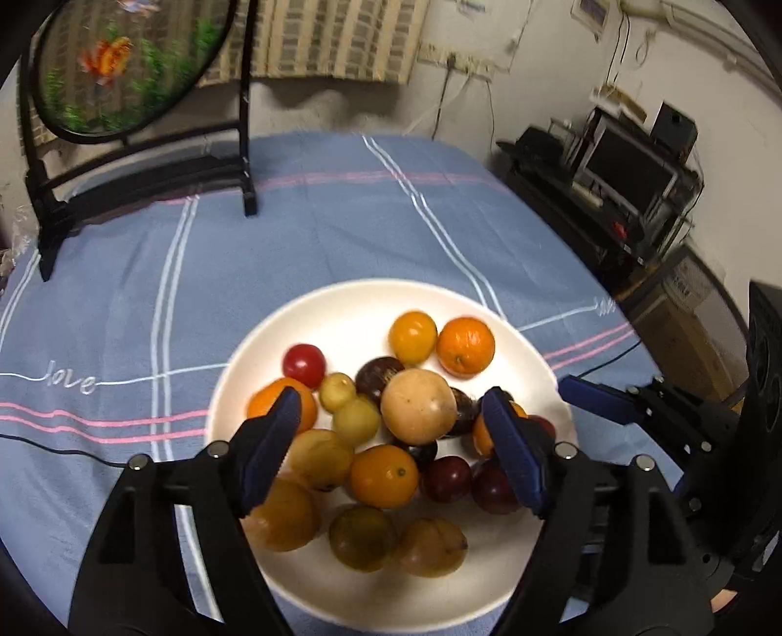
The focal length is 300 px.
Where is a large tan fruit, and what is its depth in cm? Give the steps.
Location: (418, 406)
Edge pixels: (381, 413), (454, 398)
Apparent size = √((454 − 381)² + (413 − 398)²) = 75 px
Actual size ≈ 4.2 cm
Depth = focal length × actual size / apparent size = 300 × 4.2 / 75 = 16.8 cm
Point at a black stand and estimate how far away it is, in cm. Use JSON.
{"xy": [155, 178], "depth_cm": 27.9}
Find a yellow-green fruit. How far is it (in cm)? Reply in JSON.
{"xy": [356, 420], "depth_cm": 17.3}
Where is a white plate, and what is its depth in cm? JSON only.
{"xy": [352, 313], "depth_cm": 23.5}
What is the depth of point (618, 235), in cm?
74.1
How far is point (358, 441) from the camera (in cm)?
17.1
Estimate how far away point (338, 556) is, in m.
0.12
